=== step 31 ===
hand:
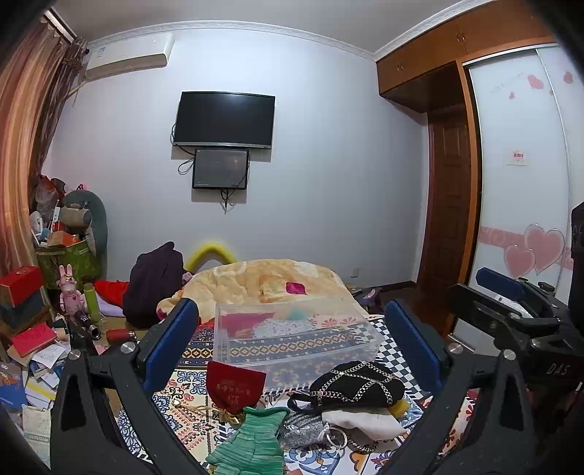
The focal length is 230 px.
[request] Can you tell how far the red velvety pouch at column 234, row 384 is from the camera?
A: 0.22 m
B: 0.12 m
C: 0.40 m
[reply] A: 0.22 m
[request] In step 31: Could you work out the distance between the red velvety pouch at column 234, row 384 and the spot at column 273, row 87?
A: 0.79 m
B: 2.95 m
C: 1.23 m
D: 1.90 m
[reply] D: 1.90 m
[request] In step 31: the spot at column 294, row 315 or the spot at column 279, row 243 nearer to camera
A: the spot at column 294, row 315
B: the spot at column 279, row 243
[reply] A: the spot at column 294, row 315
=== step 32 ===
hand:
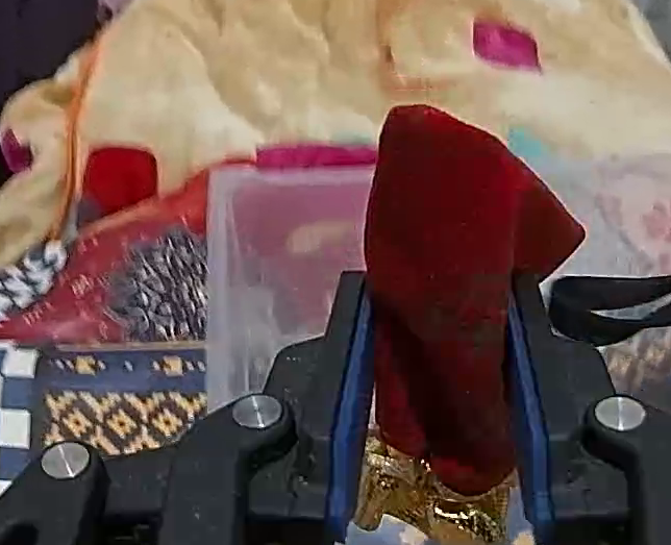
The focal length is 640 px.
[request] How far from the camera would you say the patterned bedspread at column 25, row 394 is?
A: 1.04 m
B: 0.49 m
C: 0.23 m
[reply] C: 0.23 m
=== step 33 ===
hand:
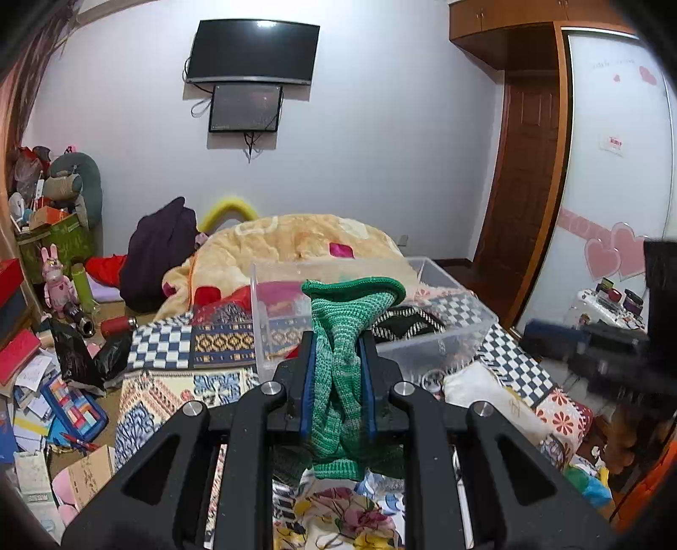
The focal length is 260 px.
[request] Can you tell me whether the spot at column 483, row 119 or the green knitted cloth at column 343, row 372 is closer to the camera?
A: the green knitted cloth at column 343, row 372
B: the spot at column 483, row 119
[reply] A: the green knitted cloth at column 343, row 372
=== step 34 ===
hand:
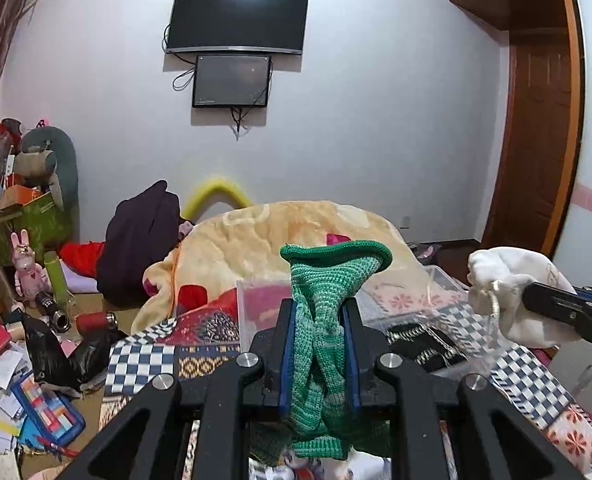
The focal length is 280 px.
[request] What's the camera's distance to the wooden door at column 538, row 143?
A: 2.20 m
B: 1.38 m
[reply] B: 1.38 m
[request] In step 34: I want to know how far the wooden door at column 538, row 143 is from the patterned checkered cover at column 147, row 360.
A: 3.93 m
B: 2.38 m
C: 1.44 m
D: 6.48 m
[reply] B: 2.38 m
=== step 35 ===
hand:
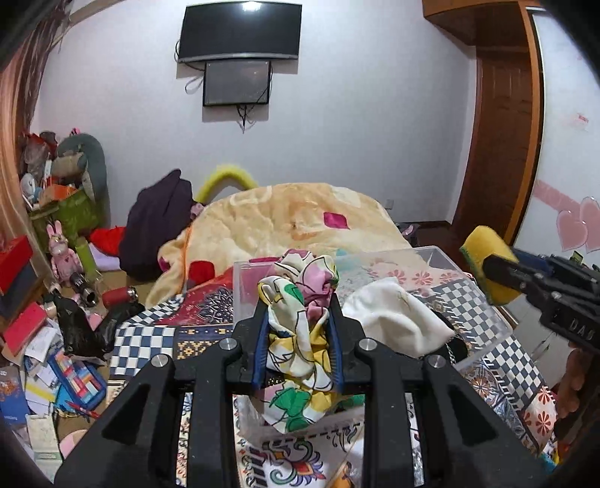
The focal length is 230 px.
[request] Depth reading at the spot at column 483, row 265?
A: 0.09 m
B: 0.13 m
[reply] B: 0.13 m
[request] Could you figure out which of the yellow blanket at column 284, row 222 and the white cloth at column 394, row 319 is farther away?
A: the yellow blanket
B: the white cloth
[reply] A: the yellow blanket
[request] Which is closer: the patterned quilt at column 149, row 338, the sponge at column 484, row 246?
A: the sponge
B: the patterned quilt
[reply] A: the sponge
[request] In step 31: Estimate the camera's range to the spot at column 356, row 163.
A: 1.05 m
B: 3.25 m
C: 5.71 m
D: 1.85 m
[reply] D: 1.85 m
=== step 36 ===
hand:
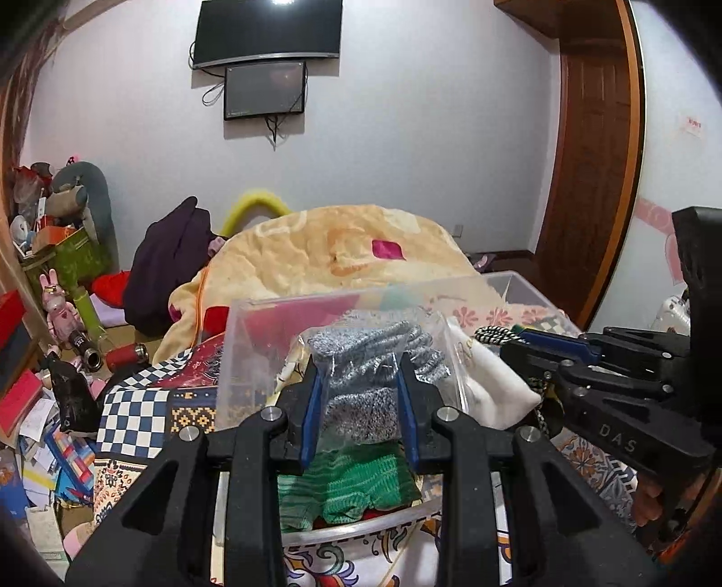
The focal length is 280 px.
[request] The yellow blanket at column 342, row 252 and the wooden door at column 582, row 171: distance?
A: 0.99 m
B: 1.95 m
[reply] B: 1.95 m
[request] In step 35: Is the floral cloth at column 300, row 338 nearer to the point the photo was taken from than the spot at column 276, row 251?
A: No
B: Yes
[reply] B: Yes
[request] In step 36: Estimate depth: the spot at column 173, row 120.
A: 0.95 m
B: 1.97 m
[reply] A: 0.95 m
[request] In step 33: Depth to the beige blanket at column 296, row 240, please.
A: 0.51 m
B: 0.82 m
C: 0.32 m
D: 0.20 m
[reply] B: 0.82 m
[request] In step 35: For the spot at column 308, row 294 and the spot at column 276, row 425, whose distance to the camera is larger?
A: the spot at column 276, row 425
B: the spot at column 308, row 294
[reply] B: the spot at column 308, row 294
